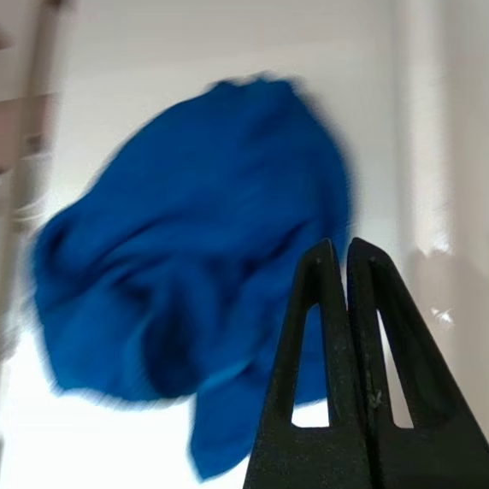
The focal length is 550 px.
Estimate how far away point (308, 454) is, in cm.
7.9
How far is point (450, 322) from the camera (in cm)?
21.1
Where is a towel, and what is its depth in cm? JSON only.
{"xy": [188, 260], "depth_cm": 24.5}
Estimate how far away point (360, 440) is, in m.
0.08
